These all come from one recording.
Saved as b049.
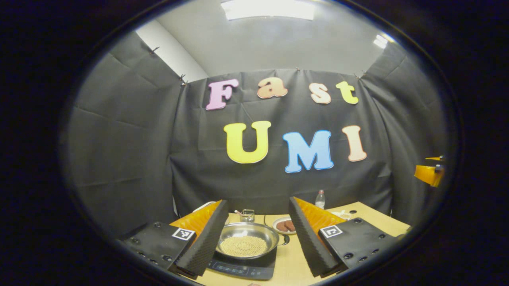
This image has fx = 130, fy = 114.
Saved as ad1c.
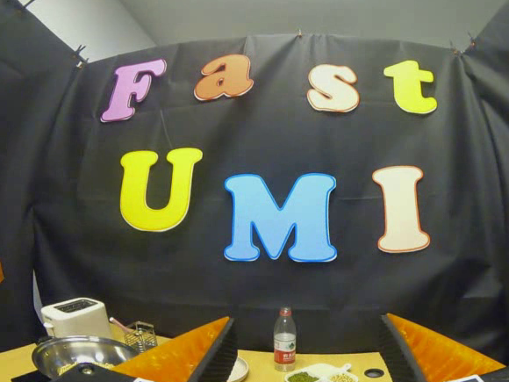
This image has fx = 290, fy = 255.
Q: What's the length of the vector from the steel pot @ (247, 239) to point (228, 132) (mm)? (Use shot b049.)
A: 831
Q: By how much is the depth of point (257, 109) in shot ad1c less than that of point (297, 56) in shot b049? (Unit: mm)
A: 748
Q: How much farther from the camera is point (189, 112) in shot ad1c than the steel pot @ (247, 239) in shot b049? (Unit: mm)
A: 529
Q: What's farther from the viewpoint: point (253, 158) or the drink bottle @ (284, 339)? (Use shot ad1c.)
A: point (253, 158)
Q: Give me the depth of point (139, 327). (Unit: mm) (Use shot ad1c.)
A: 750
